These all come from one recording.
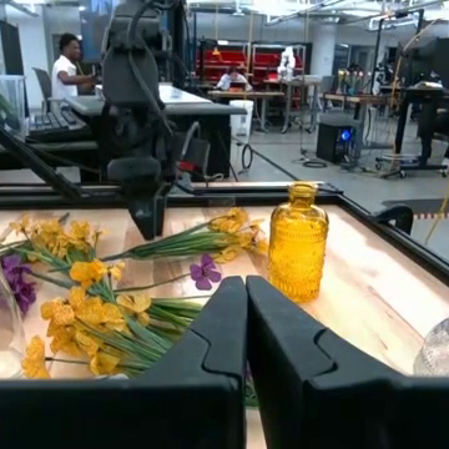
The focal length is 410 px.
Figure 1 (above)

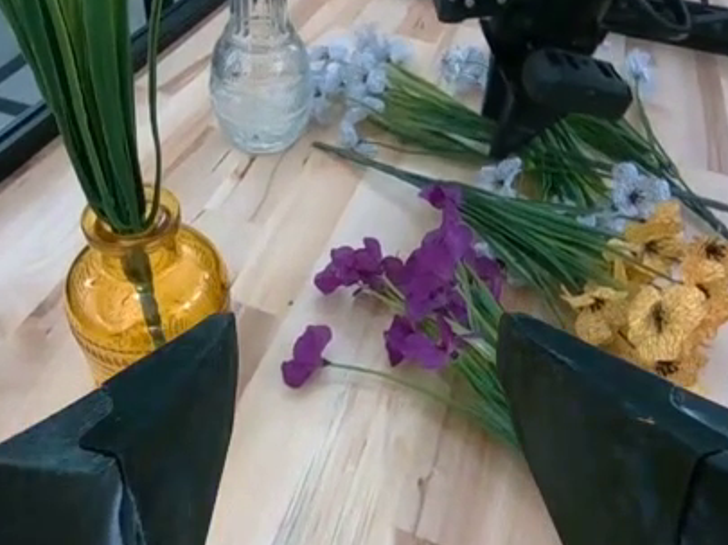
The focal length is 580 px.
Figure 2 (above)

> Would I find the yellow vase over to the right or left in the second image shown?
left
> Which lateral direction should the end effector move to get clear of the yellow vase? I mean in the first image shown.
left
